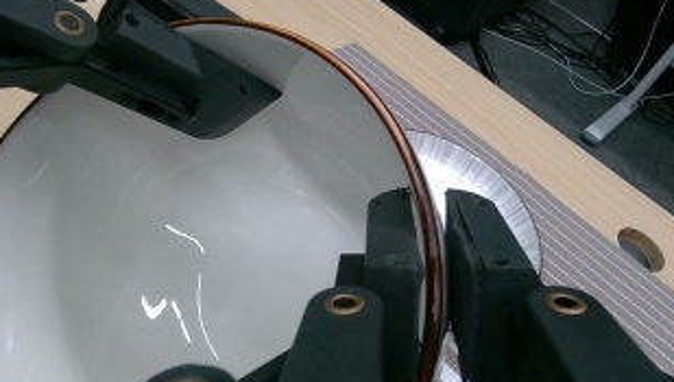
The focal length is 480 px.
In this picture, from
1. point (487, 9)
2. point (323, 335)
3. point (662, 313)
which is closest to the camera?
point (323, 335)

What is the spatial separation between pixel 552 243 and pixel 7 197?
38.7cm

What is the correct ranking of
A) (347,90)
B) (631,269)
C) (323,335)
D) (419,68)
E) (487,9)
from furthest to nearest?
(487,9) > (419,68) > (631,269) > (347,90) > (323,335)

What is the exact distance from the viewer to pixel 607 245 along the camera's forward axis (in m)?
0.415

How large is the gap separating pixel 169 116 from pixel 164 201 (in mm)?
52

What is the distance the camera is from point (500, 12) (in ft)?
6.282

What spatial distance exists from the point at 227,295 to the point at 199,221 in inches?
0.93

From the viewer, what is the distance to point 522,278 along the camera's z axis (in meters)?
0.065

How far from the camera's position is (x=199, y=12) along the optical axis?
11.9 centimetres

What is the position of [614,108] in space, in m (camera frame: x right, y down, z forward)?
(1.104, -0.332, 1.788)

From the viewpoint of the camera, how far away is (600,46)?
205.9 cm

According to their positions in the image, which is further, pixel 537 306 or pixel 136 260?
pixel 136 260

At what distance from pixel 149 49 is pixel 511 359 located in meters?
0.090

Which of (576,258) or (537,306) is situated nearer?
(537,306)

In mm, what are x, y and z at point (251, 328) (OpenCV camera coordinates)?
(-24, 39, 136)

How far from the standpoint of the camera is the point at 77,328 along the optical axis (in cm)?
13.7

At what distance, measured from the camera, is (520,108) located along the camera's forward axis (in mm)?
529

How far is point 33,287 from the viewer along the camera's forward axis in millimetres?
133

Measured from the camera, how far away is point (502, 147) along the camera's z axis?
1.549 feet

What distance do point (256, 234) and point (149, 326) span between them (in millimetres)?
40

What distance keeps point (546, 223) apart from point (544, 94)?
154.7cm

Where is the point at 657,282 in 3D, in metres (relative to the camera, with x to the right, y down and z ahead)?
(0.289, 0.083, 0.399)

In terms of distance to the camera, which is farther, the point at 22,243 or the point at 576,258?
the point at 576,258
